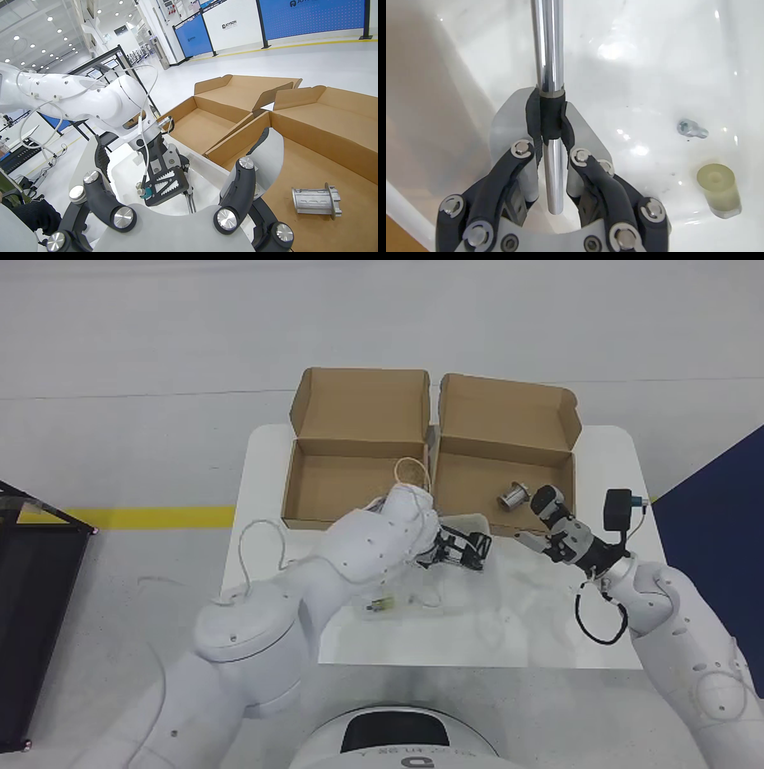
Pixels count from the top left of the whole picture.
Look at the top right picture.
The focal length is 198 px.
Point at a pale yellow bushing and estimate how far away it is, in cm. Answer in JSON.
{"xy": [718, 190], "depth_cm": 15.1}
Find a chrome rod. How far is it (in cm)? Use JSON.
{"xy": [544, 9], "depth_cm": 8.9}
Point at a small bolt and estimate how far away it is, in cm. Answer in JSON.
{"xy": [693, 128], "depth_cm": 14.4}
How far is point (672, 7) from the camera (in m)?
0.114
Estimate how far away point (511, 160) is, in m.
0.085
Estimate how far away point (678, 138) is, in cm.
15.0
